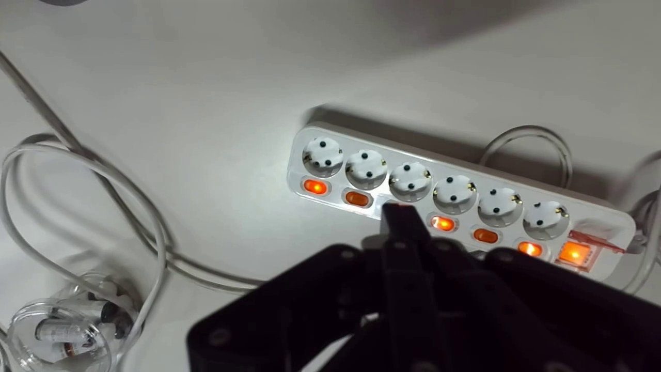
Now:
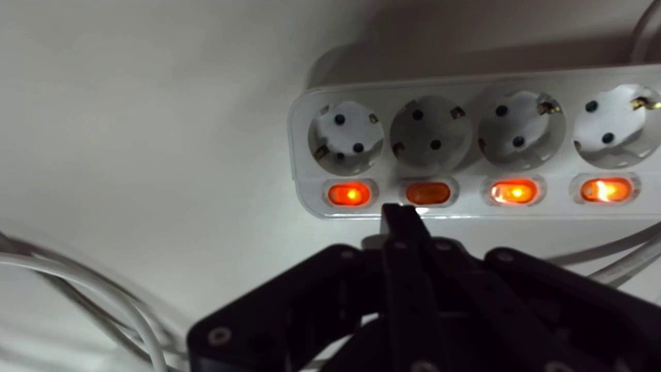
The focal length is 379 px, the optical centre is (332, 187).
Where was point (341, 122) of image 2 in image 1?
[322, 145]
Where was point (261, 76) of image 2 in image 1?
[285, 102]
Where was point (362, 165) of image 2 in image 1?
[327, 173]
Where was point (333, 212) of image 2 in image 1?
[303, 193]
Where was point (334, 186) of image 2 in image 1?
[309, 179]
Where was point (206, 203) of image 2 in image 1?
[225, 163]
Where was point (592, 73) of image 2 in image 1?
[450, 165]
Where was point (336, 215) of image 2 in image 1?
[304, 196]
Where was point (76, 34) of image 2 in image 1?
[180, 39]
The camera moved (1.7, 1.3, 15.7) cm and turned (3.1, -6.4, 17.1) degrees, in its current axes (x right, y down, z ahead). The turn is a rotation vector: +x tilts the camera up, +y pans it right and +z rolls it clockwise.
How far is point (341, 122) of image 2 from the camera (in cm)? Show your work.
Same point in image 1: (322, 145)
Lens distortion: small
Corrected for the turn = (322, 145) rotated by (-3.1, 6.4, -17.1) degrees = (355, 164)
Disparity in y = 164 − 122 = 42 px
Pixels from centre = 164 − 187 = -23 px
Depth = (focal length × move down − pixels from centre × move ahead) ÷ disparity = (379 × 1.3 − (-23) × 15.7) ÷ 42 = (492.7 − (-361.1)) ÷ 42 = 853.8 ÷ 42 = 20.3 cm
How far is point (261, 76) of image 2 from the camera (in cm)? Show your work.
Same point in image 1: (285, 102)
Lens distortion: small
Corrected for the turn = (285, 102) rotated by (-3.1, 6.4, -17.1) degrees = (308, 135)
Disparity in y = 135 − 76 = 59 px
Pixels from centre = 135 − 187 = -52 px
Depth = (focal length × move down − pixels from centre × move ahead) ÷ disparity = (379 × 1.3 − (-52) × 15.7) ÷ 59 = (492.7 − (-816.4)) ÷ 59 = 1309.1 ÷ 59 = 22.2 cm
